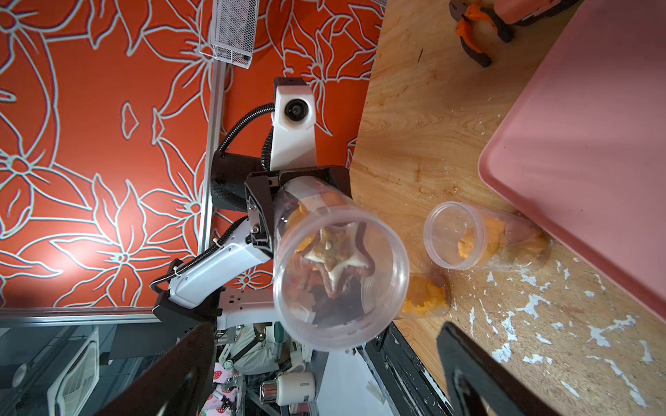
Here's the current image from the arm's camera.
Prompt: In the wrist camera's image, what's the vertical gap between the pink tray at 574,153 and the gripper's pointing direction?
Response: Up by 2.2 cm.

Prompt: how far till the fingertips are even with the lid at 445,221
Response: About 16.5 cm.

Prompt: How far is the emptied jar at 486,246 beyond where the jaws currently end, along the gripper axis?
Response: About 11.6 cm.

